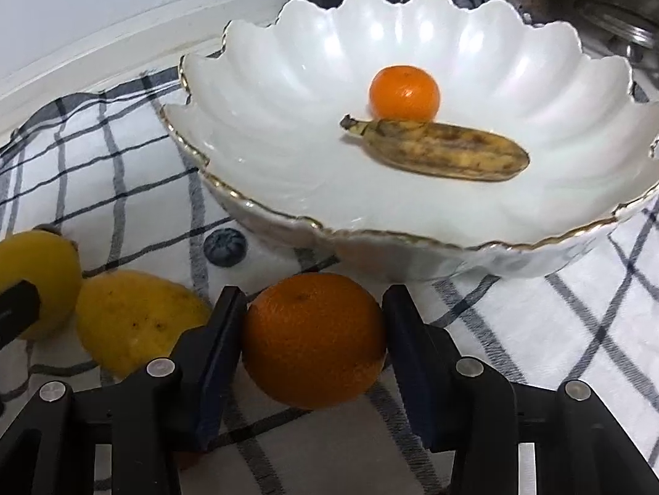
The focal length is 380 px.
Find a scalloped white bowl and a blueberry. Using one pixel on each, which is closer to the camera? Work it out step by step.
Scalloped white bowl: at (257, 123), depth ≈ 24.6 cm
Blueberry: at (223, 248), depth ≈ 18.1 cm
Depths: 18.1 < 24.6
Closer: blueberry
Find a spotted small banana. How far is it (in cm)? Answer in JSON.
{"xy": [425, 147], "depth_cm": 19.4}
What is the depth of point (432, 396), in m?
0.07
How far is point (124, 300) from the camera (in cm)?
13.6
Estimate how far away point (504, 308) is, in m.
0.15
